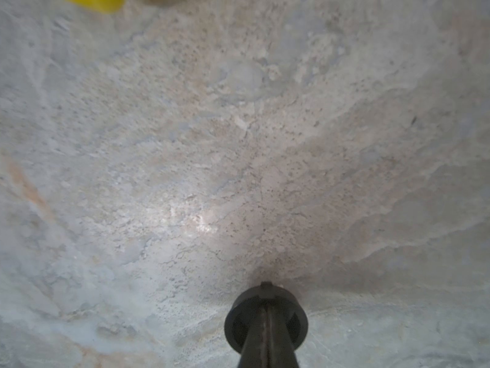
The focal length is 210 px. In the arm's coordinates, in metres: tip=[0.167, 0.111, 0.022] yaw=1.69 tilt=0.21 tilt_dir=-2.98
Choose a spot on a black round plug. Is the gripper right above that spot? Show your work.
Black round plug: at (236, 322)
Spot straight below the gripper: (267, 297)
Offset right in the picture ≈ -0.015 m
Offset up in the picture ≈ -0.007 m
Picture right, in the arm's axes = (cos(yaw), sin(yaw)) = (cos(1.69), sin(1.69)) = (-0.119, 0.993)
Picture up, in the arm's axes = (-sin(yaw), cos(yaw)) = (-0.993, -0.119)
Move = offset right × picture right + offset up × picture up = -0.015 × (-0.119, 0.993) + (-0.007) × (-0.993, -0.119) = (0.009, -0.014) m
Goal = tip + move = (0.167, 0.111) + (0.009, -0.014) = (0.176, 0.097) m
Length of the move = √(0.009² + (-0.014)²) = 0.017 m
Lined up (within 0.02 m)? 0.017 < 0.02, so yes
